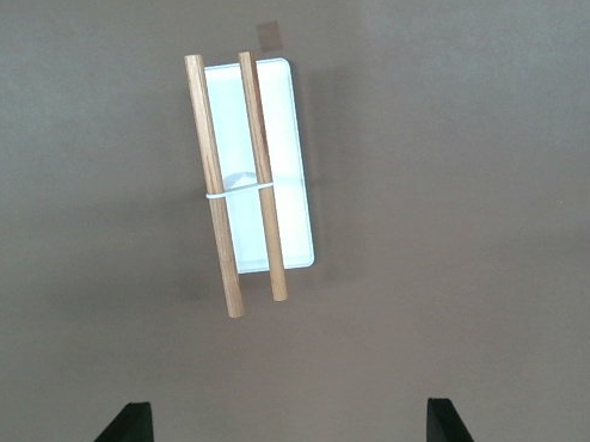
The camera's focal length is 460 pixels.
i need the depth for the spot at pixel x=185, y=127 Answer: The depth of the spot at pixel x=185, y=127 is 535 millimetres.
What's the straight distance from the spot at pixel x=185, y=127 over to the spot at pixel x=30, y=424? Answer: The Euclidean distance from the spot at pixel x=185, y=127 to the spot at pixel x=30, y=424 measures 466 millimetres.
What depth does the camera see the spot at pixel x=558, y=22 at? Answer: From where the picture was taken, the spot at pixel x=558, y=22 is about 480 millimetres away.
